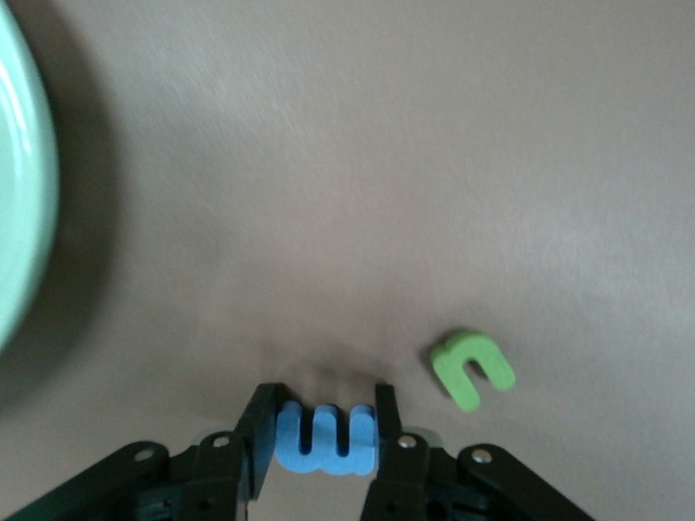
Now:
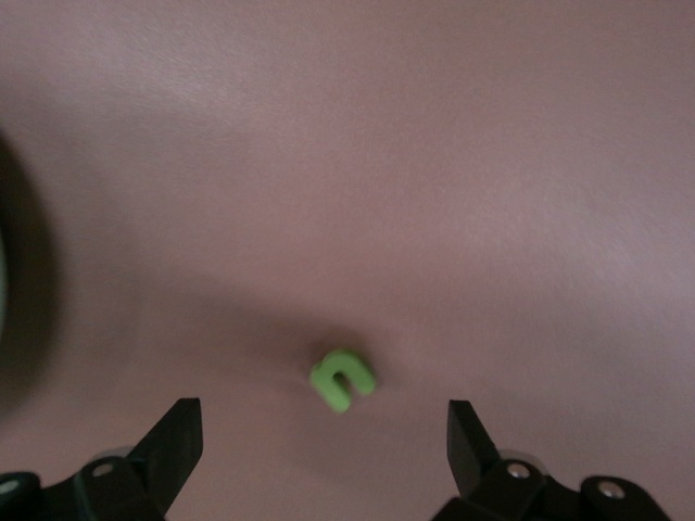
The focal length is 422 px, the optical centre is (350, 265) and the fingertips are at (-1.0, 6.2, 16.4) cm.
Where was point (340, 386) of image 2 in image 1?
[469, 379]
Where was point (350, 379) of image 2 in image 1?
[485, 368]
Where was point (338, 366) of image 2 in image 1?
[469, 352]
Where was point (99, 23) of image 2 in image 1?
out of view
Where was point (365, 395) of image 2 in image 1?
[502, 390]
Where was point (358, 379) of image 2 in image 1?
[496, 369]
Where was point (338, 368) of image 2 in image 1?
[469, 354]
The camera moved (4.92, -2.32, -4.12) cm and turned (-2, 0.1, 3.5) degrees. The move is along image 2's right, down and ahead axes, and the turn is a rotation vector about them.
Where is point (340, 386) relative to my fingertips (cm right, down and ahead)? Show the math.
In image 1: (469, 379)
Lens distortion: small
Without the rotation = (469, 379) rotated by (2, -0.1, -3.5) degrees = (473, 356)
Shift in x = 473 − 340 = 133 px
Pixels from centre = 473 − 350 = 123 px
Depth = (focal length × move right − pixels from centre × move ahead) ÷ shift = (422 × 4.92 − 123 × (-4.12)) ÷ 133 = (2076.24 − (-506.76)) ÷ 133 = 2583 ÷ 133 = 19.4 cm
Right of the camera = (x − centre x) × depth ÷ focal length = (340 − 350) × 19.4 ÷ 422 = -0.5 cm
Down from the camera = (y − centre y) × depth ÷ focal length = (386 − 265) × 19.4 ÷ 422 = 5.6 cm
Offset = (right, down, depth) − fingertips = (-0.5, 5.6, 19.4) − (-1.0, 6.2, 16.4) = (0.5, -0.6, 3.0) cm
If I closed now, would that point be between the fingertips? no
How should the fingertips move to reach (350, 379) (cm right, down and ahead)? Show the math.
In image 1: (485, 368)
Lens distortion: small
Without the rotation = (485, 368) rotated by (2, -0.1, -3.5) degrees = (489, 344)
Shift in x = 489 − 350 = 139 px
Pixels from centre = 489 − 350 = 139 px
Depth = (focal length × move right − pixels from centre × move ahead) ÷ shift = (422 × 4.92 − 139 × (-4.12)) ÷ 139 = (2076.24 − (-572.68)) ÷ 139 = 2648.92 ÷ 139 = 19.1 cm
Right of the camera = (x − centre x) × depth ÷ focal length = (350 − 350) × 19.1 ÷ 422 = 0.0 cm
Down from the camera = (y − centre y) × depth ÷ focal length = (379 − 265) × 19.1 ÷ 422 = 5.2 cm
Offset = (right, down, depth) − fingertips = (0.0, 5.2, 19.1) − (-1.0, 6.2, 16.4) = (1.0, -1.0, 2.7) cm
If I closed now, would that point be between the fingertips? no
